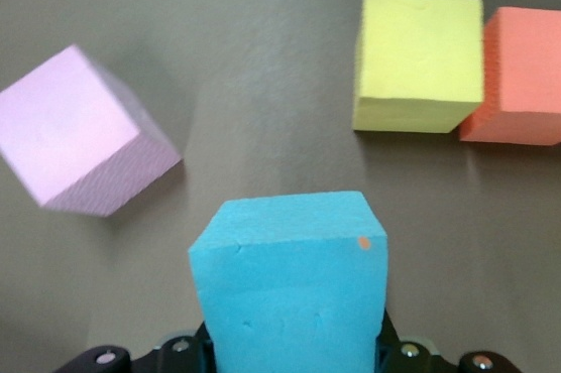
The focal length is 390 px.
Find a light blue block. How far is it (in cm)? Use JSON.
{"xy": [290, 269], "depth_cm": 11.5}
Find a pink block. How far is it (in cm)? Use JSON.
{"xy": [84, 146], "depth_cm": 19.3}
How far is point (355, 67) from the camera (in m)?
0.258
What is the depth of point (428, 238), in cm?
24.6
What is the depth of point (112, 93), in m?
0.200
